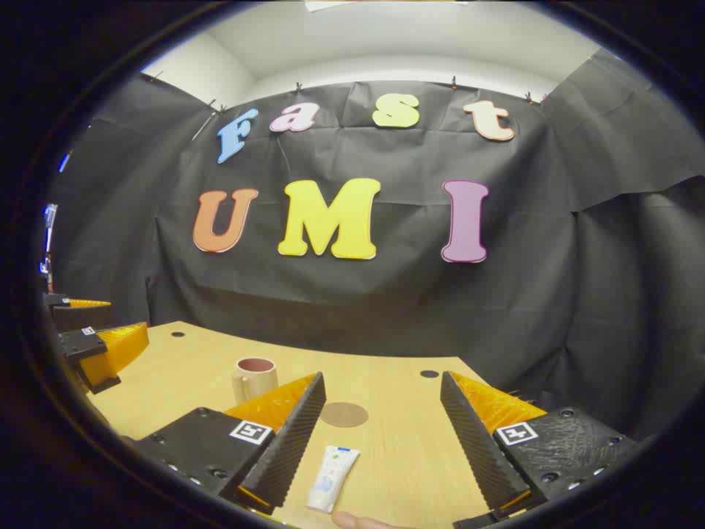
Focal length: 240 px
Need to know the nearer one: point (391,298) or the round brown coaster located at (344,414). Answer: That's the round brown coaster located at (344,414).
